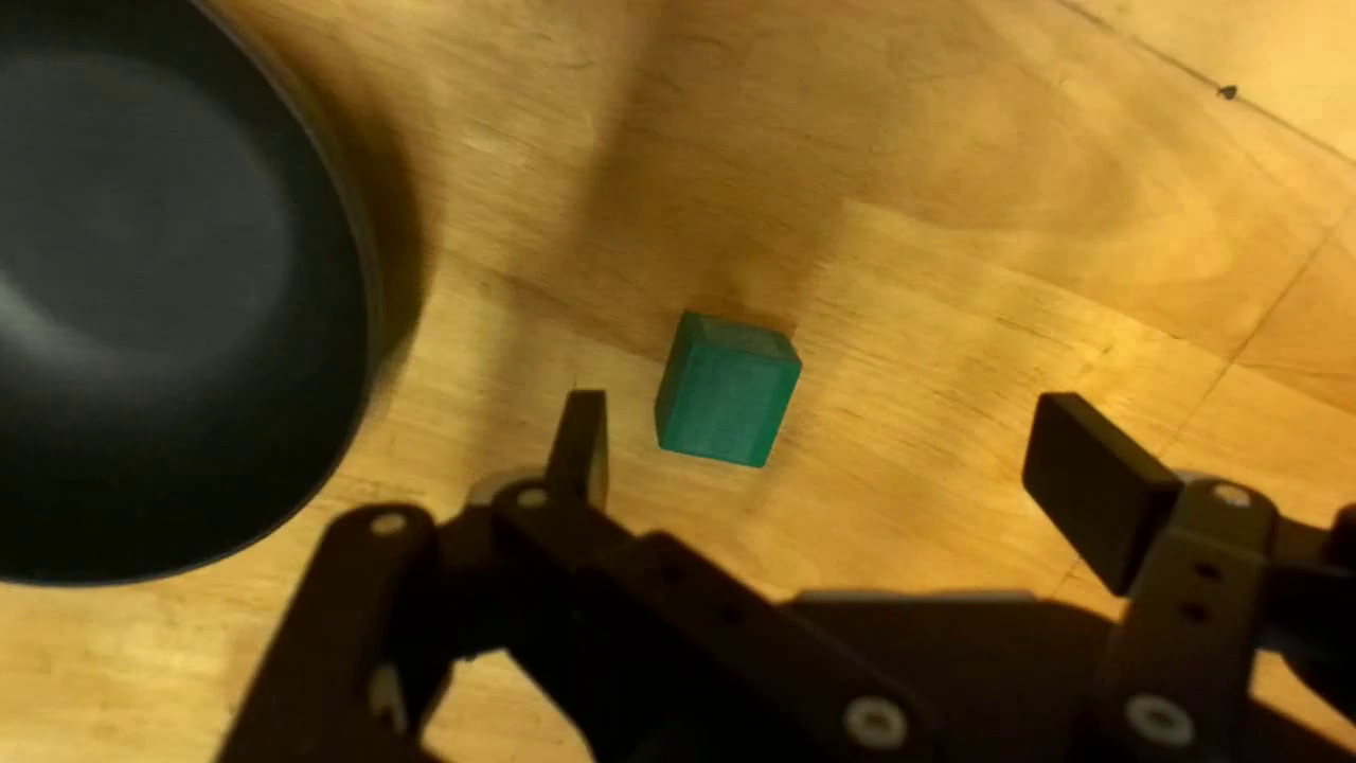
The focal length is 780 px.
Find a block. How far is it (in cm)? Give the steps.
Location: (729, 397)
Opposite edges: (711, 459), (743, 322)
Size in the image = √((743 − 711)² + (459 − 322)²) = 141 px
True size ≈ 4.6 cm
Distance from the camera = focal length × true size / size in the image = 780 × 4.6 / 141 = 25.4 cm
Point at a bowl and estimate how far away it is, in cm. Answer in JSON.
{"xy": [159, 423], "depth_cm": 24.6}
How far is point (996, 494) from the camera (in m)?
0.293
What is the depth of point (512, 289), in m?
0.250
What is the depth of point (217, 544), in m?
0.221
